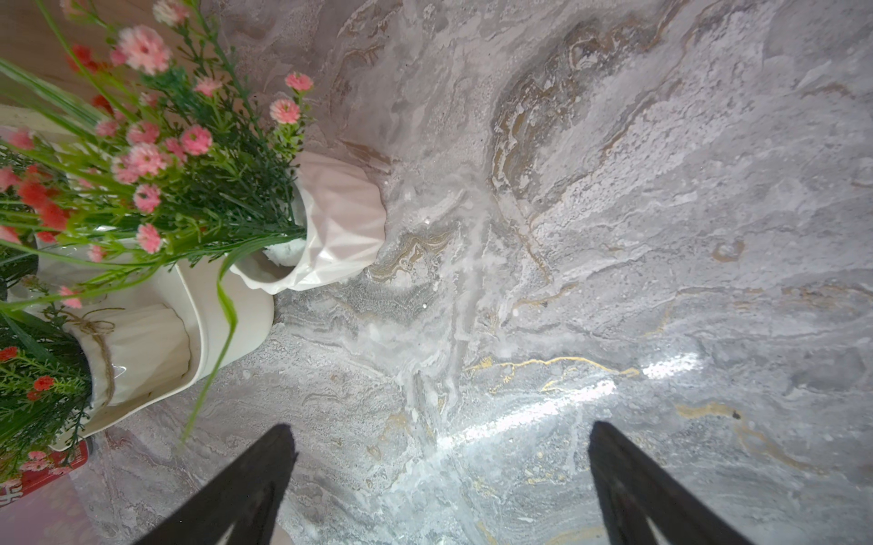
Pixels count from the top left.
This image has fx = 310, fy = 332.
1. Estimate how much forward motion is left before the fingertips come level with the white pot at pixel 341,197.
13.2cm
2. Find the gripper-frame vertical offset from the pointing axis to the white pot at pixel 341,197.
Up 3.7cm
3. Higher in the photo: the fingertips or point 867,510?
The fingertips
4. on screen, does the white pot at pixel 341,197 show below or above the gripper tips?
Above
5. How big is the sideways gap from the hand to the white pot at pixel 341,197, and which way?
Left 6.3cm
